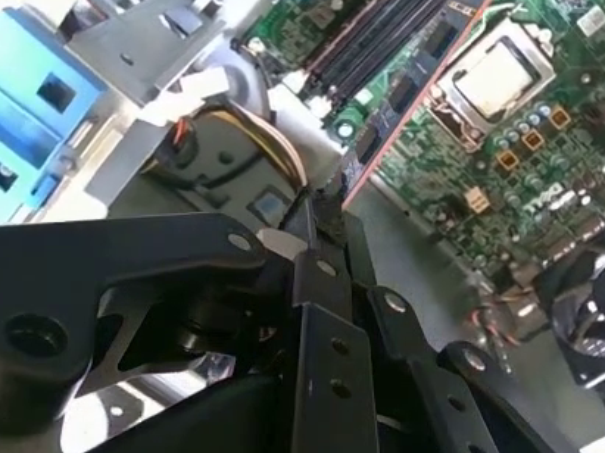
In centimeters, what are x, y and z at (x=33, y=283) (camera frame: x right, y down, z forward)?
(-3.5, 0.7, 7.6)

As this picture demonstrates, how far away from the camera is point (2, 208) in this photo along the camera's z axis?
226mm

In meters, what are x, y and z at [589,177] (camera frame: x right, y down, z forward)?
(0.178, -0.030, 0.361)

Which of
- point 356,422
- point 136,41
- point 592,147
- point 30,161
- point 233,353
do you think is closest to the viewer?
point 356,422

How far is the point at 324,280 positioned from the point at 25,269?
2.19 inches

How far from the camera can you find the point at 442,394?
8.9cm

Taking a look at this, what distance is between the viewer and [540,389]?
0.311 m

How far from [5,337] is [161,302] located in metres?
0.036

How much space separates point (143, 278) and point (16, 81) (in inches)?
5.73

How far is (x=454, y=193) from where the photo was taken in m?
0.375

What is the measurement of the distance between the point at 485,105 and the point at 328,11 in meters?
0.105

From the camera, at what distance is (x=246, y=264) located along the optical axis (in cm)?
10.5

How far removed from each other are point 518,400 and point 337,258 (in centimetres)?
4.8

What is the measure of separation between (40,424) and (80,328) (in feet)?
0.040

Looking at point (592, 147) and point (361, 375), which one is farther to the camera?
point (592, 147)

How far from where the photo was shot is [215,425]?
0.073 metres

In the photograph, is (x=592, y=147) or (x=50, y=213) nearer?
(x=50, y=213)

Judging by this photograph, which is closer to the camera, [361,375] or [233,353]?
[361,375]

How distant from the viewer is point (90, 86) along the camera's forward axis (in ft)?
0.656

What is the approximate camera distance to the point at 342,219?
152 mm

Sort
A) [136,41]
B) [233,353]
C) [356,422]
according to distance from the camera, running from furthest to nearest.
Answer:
[136,41]
[233,353]
[356,422]

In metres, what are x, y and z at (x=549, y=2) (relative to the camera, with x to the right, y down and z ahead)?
(0.134, -0.121, 0.319)

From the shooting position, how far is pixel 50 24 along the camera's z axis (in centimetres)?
19.9
